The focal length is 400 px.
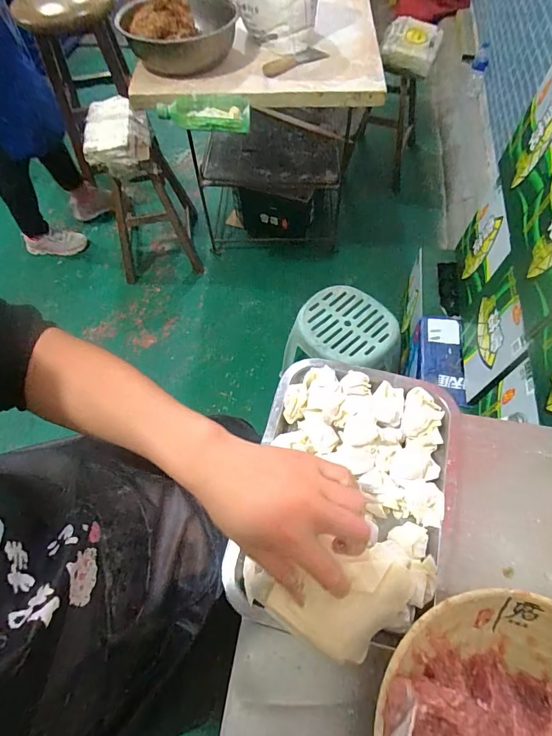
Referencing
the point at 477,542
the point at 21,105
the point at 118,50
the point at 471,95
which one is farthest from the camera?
the point at 471,95

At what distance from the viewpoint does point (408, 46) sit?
1615 mm

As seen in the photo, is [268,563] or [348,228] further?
[348,228]

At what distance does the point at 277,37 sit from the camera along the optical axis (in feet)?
3.567

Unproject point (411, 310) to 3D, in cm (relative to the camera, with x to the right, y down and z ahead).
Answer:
(45.6, -18.9, 133.1)

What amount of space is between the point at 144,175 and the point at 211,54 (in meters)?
0.466

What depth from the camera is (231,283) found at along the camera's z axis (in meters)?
1.641

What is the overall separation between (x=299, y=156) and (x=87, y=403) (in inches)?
61.02

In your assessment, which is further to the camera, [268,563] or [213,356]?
[213,356]

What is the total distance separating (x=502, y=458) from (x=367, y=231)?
158.3 cm

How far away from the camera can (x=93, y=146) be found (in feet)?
4.111

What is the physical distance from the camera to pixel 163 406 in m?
0.318

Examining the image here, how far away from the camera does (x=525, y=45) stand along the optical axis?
1615 mm

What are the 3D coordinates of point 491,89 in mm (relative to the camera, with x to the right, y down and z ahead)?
(994, -1280, 1875)

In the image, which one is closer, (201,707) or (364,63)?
(201,707)

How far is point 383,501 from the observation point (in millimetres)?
349

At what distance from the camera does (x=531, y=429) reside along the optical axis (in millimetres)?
403

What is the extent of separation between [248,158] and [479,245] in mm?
992

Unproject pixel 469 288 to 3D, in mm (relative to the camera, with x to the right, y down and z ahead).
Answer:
(533, -217, 1094)

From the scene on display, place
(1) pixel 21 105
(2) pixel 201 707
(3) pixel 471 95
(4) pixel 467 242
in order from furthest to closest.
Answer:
(3) pixel 471 95 > (1) pixel 21 105 > (4) pixel 467 242 > (2) pixel 201 707

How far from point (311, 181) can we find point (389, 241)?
450 mm

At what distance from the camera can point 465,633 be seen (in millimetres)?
292

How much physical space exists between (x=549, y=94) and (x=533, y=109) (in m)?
0.050
